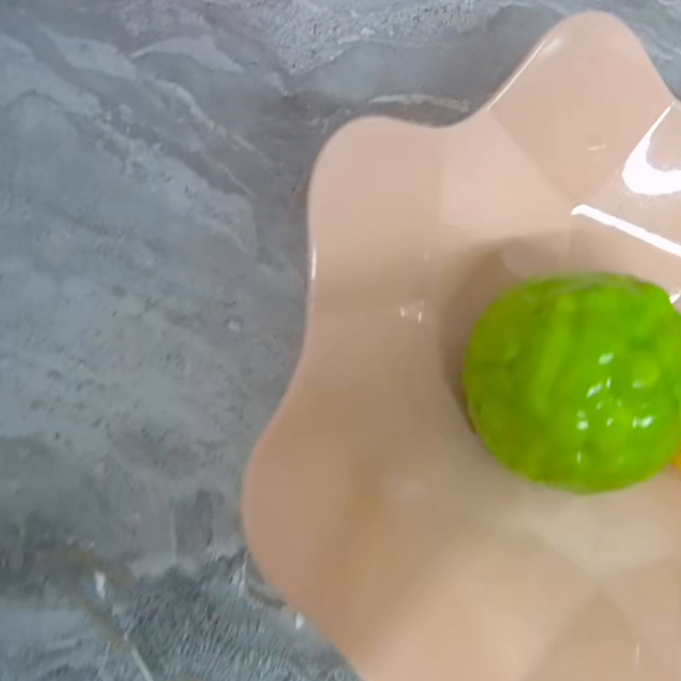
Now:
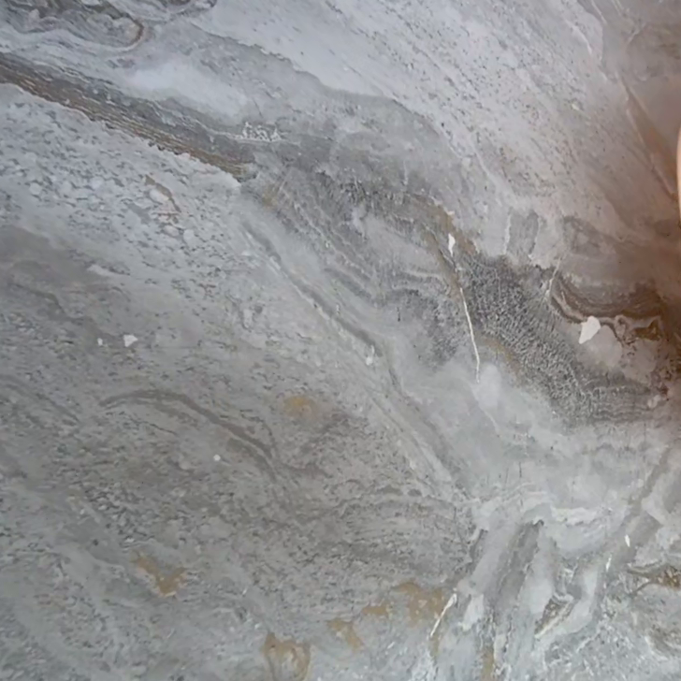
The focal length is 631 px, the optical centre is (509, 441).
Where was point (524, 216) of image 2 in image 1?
[191, 502]
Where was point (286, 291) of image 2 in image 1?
out of view
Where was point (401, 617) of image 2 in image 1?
out of view
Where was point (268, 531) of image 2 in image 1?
out of view
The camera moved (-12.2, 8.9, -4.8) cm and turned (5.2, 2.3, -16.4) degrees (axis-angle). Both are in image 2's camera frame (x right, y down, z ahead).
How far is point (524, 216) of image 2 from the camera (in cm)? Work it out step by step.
Match in image 1: (191, 502)
Lens distortion: small, but non-square pixels can throw off triangulation
Depth ~ 25.0 cm
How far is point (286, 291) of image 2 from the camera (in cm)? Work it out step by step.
Match in image 1: out of view, so can't triangulate
Depth ~ 21.0 cm
